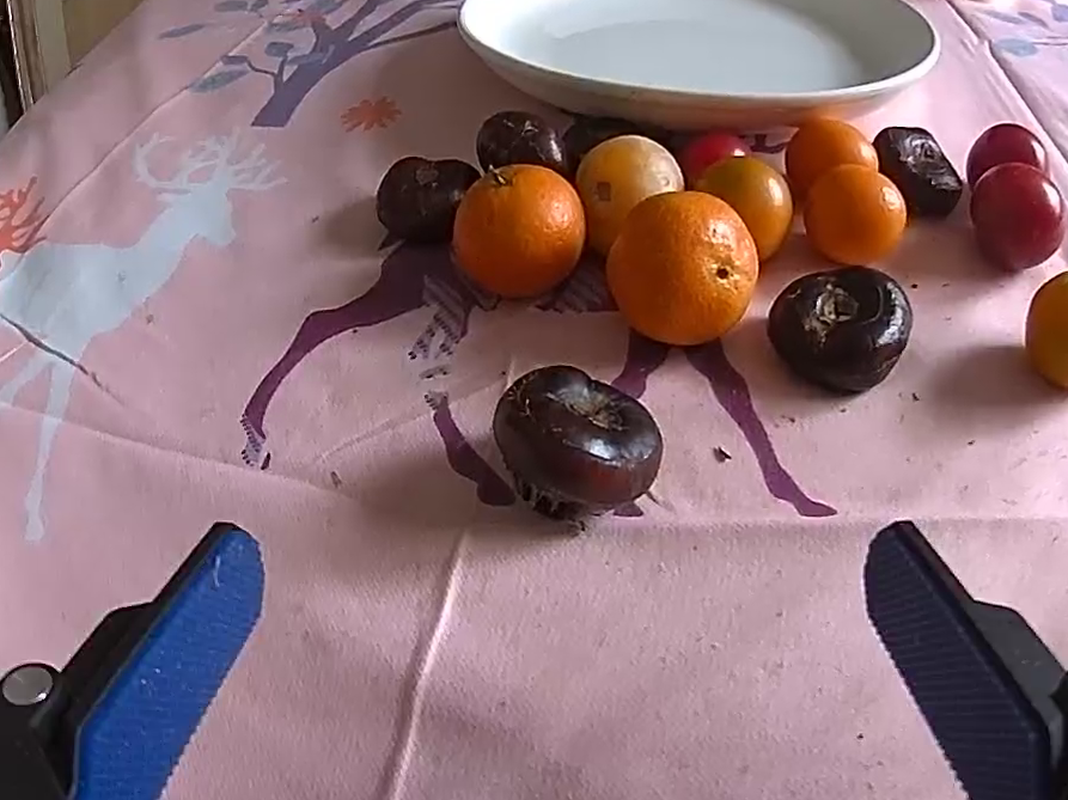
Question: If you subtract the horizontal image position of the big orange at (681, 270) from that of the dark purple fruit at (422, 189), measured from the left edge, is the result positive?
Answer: no

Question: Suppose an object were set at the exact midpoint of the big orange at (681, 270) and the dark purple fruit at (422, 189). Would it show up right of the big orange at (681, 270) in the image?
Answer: no

